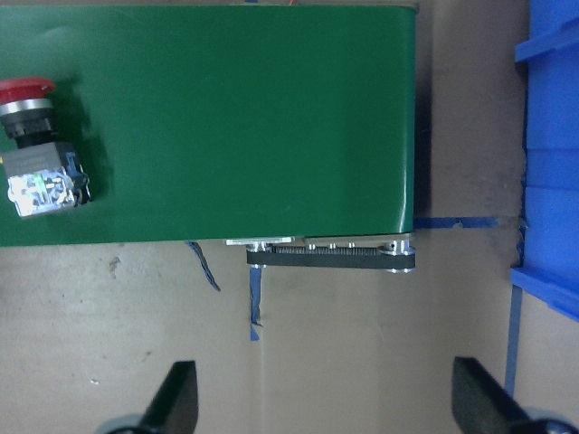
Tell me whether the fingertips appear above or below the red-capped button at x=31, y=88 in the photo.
Below.
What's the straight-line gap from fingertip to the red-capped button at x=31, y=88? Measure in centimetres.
22.9 centimeters.
